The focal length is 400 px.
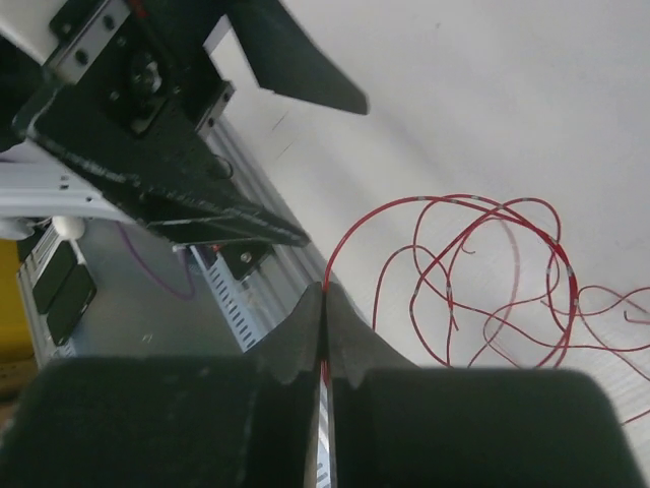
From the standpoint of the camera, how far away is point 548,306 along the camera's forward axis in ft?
1.147

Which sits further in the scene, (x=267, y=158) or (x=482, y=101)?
(x=267, y=158)

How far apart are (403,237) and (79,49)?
332 mm

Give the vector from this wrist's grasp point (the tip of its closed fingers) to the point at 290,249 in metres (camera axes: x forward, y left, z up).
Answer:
(0.349, 0.043, 0.017)

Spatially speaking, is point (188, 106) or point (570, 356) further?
point (570, 356)

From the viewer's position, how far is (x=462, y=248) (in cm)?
39.3

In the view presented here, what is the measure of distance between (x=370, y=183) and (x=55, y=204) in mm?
336

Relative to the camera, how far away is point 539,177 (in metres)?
0.366

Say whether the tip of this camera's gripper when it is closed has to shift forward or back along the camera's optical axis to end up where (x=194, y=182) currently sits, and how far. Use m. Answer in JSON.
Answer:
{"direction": "forward", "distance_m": 0.023}

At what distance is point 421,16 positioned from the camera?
449mm

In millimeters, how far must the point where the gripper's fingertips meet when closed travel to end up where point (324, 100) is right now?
134

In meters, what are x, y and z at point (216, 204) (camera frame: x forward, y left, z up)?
(0.178, 0.049, 0.020)

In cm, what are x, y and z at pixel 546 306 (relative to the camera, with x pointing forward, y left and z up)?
(35.0, -19.6, -5.1)

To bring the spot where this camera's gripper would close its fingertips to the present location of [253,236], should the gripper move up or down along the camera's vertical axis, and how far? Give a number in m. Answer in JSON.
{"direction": "up", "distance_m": 0.024}

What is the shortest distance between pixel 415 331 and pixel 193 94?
0.302 m

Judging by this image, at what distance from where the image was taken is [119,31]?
0.556 ft

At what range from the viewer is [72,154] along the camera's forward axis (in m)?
0.143

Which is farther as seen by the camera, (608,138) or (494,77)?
(494,77)

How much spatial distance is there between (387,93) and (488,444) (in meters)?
0.475

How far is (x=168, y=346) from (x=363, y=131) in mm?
417

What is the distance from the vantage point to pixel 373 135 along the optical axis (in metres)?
0.460

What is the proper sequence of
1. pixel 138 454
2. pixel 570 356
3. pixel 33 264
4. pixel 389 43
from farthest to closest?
pixel 33 264 → pixel 389 43 → pixel 570 356 → pixel 138 454

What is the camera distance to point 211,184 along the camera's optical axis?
0.580 ft

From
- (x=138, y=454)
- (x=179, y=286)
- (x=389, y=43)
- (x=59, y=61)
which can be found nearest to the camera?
(x=138, y=454)

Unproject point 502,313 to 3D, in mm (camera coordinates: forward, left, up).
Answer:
(368, -164, -60)

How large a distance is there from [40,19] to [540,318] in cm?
39.1

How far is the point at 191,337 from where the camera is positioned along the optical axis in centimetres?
56.9
